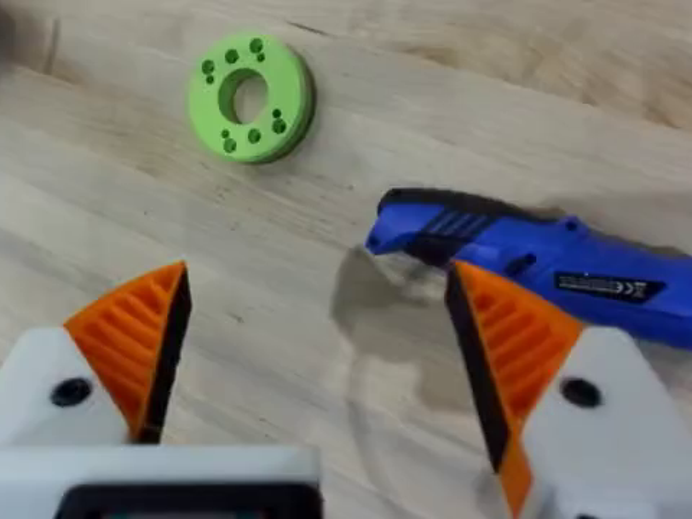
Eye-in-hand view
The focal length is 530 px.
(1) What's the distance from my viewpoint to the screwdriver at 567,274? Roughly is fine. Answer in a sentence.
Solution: The distance from the camera to the screwdriver at 567,274 is 29 cm.
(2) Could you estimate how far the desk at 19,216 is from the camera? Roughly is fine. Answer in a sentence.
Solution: The image puts the desk at 19,216 at a depth of 44 cm.
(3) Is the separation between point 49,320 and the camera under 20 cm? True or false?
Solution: False
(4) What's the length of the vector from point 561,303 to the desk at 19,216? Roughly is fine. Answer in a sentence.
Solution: From point 561,303 to the desk at 19,216 it is 43 cm.
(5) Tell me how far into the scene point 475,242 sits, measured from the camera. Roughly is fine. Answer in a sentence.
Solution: The z-distance from the camera to point 475,242 is 30 cm.
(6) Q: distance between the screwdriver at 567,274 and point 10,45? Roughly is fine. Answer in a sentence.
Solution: A string stretched from the screwdriver at 567,274 to point 10,45 would measure 47 cm.
